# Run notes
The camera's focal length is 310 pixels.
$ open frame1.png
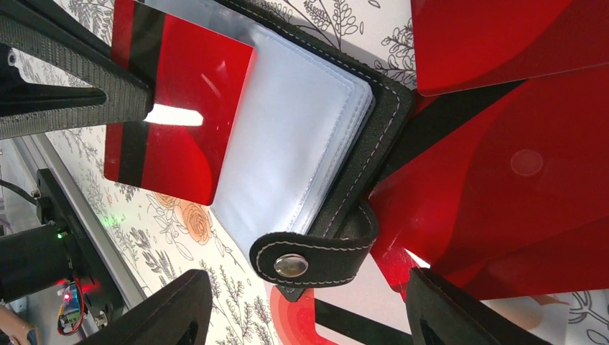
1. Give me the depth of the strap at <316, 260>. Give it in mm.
88 millimetres
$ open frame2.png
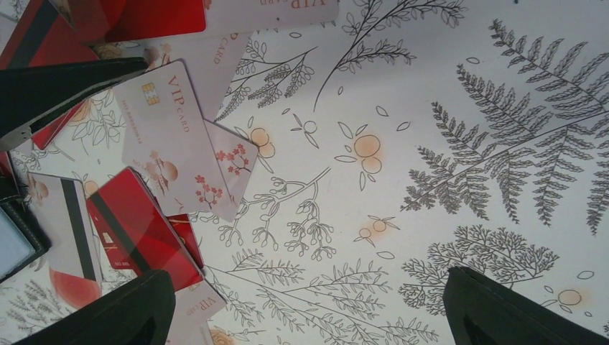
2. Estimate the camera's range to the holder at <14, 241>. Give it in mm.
242 millimetres
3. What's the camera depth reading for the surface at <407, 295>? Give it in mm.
172 millimetres
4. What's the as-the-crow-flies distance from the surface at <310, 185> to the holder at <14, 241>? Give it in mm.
249 millimetres
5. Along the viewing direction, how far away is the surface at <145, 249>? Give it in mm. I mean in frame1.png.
243 millimetres
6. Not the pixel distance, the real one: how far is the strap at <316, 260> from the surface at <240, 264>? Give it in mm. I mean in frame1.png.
95 millimetres
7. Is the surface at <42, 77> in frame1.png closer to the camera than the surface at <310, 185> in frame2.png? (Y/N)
N
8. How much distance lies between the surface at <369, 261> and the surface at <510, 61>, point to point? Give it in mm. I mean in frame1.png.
79 millimetres
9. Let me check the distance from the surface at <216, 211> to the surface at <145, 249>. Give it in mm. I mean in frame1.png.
126 millimetres
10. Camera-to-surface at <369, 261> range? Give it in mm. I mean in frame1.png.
117 millimetres
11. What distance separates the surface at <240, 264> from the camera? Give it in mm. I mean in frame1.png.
170 millimetres
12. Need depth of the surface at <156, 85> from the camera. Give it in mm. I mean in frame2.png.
175 millimetres
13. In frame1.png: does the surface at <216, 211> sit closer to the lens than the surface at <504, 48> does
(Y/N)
N
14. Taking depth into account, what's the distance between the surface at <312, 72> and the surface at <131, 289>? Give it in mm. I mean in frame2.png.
116 millimetres
